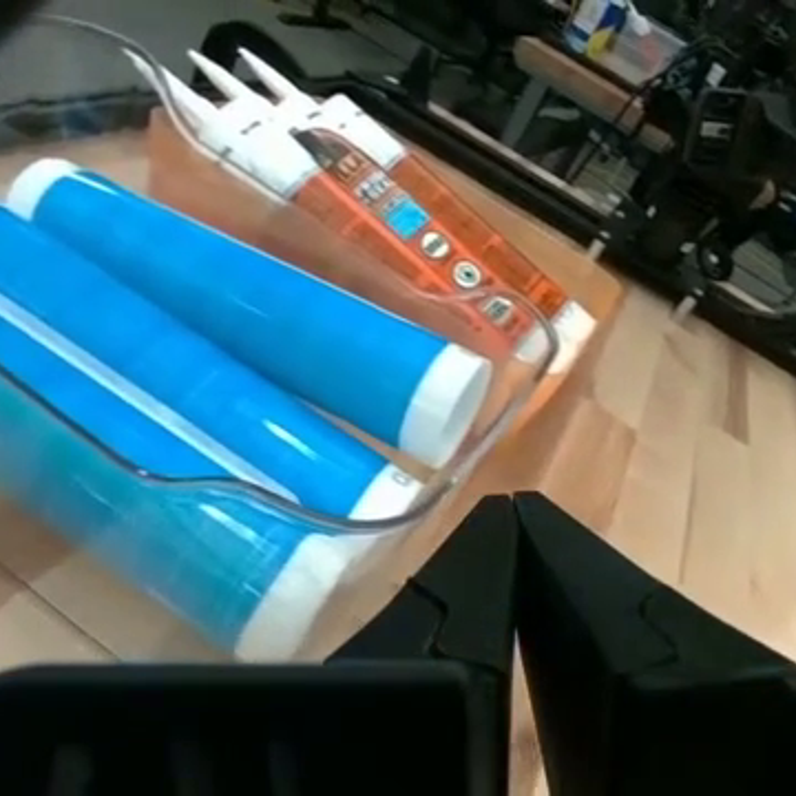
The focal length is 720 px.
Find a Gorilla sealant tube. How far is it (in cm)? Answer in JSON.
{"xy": [330, 113], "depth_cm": 43.1}
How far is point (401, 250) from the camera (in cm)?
37.1
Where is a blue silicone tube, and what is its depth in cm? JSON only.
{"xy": [341, 352], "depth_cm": 27.6}
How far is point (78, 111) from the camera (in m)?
0.427
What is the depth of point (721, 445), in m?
0.541
